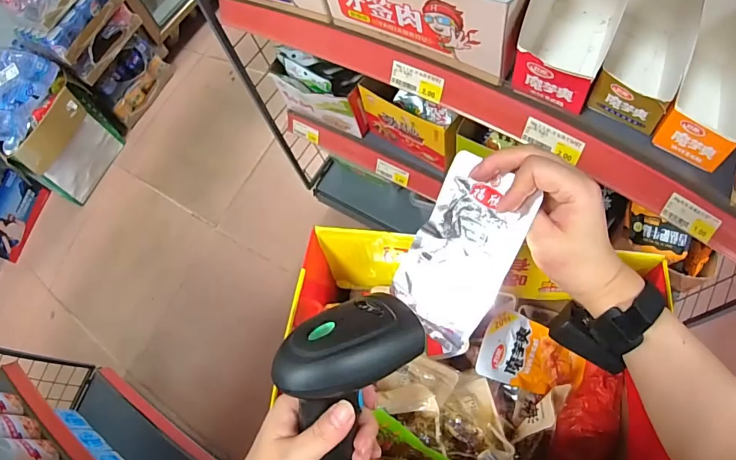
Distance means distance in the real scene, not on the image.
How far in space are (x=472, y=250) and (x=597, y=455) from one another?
263 mm

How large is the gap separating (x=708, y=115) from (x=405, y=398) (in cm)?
41.0

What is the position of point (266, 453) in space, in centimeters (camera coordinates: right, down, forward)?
(-6.6, 14.2, 26.4)

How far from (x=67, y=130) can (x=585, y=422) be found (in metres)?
1.461

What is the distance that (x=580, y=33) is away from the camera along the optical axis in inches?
16.67

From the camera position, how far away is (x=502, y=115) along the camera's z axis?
42.6 cm

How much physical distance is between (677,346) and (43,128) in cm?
148.7

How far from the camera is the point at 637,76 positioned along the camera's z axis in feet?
1.301

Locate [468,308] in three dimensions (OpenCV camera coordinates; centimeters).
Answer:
(7.4, 5.8, 33.1)

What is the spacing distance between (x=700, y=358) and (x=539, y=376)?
19.9 cm

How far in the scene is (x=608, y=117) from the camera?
0.383m

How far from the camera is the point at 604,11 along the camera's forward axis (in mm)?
424

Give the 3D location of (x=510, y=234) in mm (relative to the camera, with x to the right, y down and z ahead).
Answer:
(99, 3, 310)

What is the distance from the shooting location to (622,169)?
383 mm

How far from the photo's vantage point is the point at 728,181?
340 millimetres

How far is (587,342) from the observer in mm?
325

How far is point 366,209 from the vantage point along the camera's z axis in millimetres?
997

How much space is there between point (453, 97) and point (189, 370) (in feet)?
3.351
